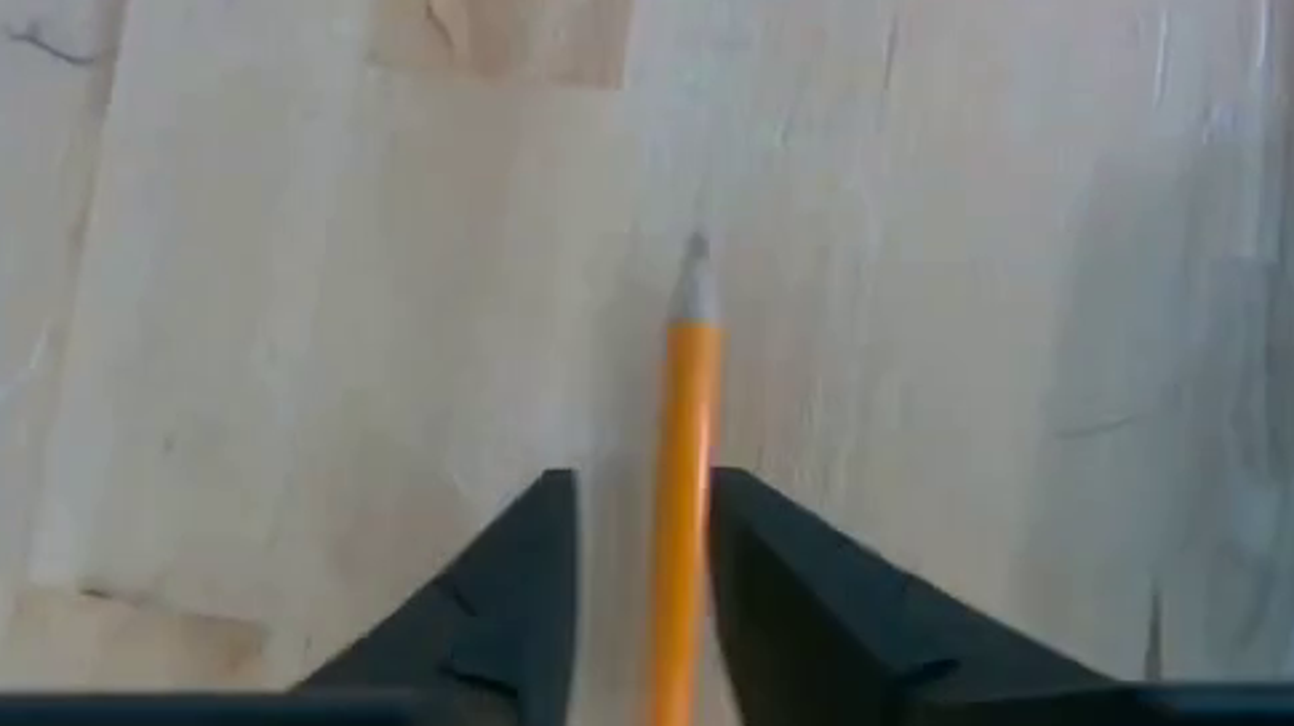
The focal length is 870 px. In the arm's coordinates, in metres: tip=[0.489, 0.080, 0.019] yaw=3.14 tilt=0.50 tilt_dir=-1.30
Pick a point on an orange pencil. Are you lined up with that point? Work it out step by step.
Orange pencil: pixel (681, 399)
Spot straight below the gripper: (668, 511)
Error right in the picture ≈ 0.002 m
Error up in the picture ≈ 0.017 m
Picture right, in the arm's axes = (cos(yaw), sin(yaw)) = (cos(3.14), sin(3.14)) = (-1.000, 0.002)
Picture up, in the arm's axes = (-sin(yaw), cos(yaw)) = (-0.002, -1.000)
Move = error right · picture right + error up · picture up = 0.002 · (-1.000, 0.002) + 0.017 · (-0.002, -1.000) = (-0.002, -0.017) m
New position = tip + move = (0.489, 0.080) + (-0.002, -0.017) = (0.487, 0.063) m
Length of the move = √((-0.002)² + (-0.017)²) = 0.017 m
Lined up (within 0.02 m)? 0.017 < 0.02, so yes
